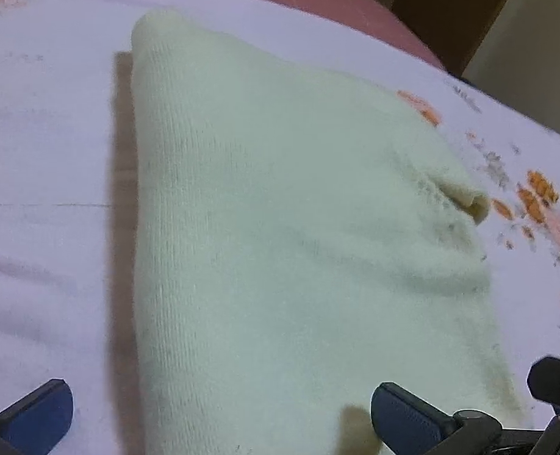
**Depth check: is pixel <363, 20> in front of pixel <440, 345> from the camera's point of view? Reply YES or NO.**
NO

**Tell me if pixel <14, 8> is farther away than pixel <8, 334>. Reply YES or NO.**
YES

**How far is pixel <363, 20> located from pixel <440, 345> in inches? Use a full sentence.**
Pixel <440, 345> lies at a distance from pixel <363, 20> of about 65.0 inches.

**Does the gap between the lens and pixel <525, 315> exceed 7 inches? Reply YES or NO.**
YES

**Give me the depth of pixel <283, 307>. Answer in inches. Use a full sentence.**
The distance from the camera to pixel <283, 307> comes out to 6.3 inches.

